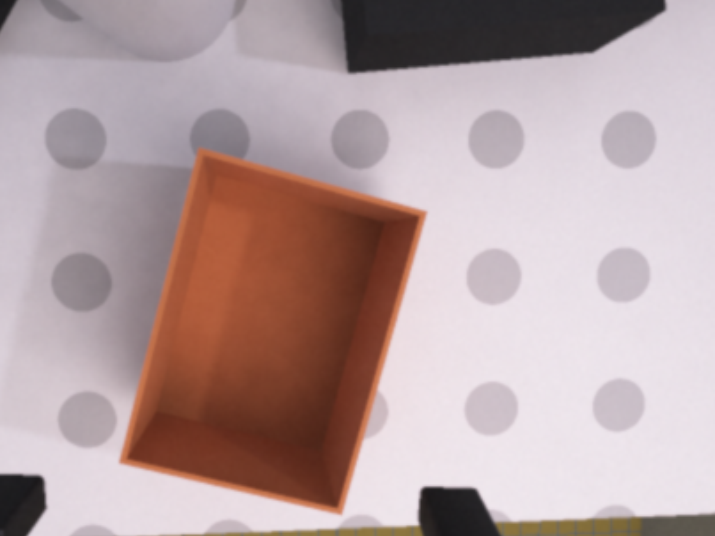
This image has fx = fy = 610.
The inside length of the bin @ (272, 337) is 3.9 in.
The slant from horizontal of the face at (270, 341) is 0 deg.
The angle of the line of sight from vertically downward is 9 deg.
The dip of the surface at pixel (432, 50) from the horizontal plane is 90 deg.
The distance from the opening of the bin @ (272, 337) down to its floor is 2.2 in.
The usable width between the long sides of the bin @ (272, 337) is 2.7 in.
